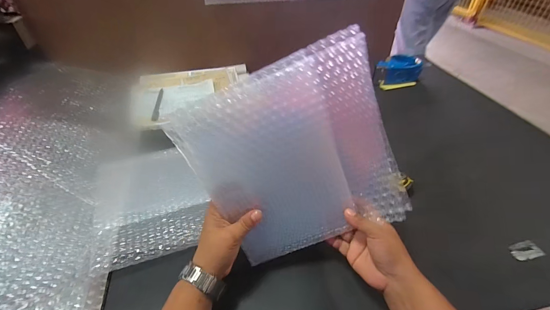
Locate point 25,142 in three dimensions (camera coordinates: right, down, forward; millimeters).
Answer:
(-495, -24, 534)

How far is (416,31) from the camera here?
4.705ft

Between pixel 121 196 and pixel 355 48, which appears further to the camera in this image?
pixel 121 196

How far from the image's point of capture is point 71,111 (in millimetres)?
645

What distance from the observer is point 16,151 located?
51.4cm

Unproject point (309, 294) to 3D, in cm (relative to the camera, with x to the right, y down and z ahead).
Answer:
(5.1, 20.4, 40.1)

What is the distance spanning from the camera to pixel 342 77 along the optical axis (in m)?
0.311

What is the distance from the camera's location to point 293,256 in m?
0.437

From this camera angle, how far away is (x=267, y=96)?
30.1cm

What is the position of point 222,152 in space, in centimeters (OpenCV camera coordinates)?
(-6.3, -0.3, 32.5)

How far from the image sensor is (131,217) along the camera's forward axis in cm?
47.4

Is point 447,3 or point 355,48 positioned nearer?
point 355,48

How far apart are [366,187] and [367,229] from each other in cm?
5.9

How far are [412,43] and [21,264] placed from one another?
1720 mm

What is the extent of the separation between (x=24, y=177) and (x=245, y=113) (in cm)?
45.9

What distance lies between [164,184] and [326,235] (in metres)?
0.323

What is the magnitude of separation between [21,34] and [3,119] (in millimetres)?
296

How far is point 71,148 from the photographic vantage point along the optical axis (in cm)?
57.1

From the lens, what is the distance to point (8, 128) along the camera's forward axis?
0.540 metres

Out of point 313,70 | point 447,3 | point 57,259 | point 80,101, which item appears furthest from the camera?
point 447,3

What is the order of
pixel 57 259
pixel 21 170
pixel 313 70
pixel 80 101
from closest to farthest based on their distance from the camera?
1. pixel 313 70
2. pixel 57 259
3. pixel 21 170
4. pixel 80 101

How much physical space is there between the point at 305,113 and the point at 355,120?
0.070 m
